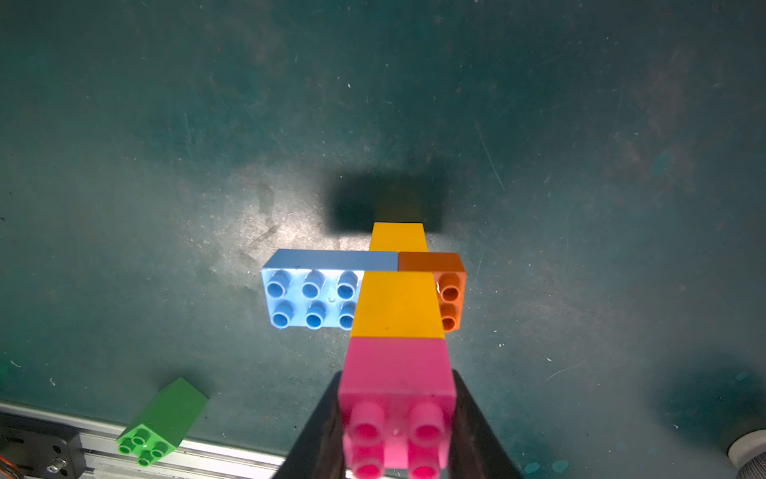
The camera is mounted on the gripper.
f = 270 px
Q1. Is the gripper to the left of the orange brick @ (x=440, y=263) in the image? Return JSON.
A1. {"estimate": true}

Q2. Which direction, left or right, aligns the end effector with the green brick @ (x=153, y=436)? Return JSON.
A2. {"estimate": "left"}

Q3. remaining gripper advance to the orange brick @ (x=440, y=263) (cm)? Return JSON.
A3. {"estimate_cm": 4.1}

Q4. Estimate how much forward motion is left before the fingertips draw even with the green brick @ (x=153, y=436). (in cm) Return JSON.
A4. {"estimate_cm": 5.2}

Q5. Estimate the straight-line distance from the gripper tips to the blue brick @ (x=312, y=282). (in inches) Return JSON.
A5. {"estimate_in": 2.0}

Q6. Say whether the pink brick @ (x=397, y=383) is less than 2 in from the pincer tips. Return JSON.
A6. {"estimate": true}

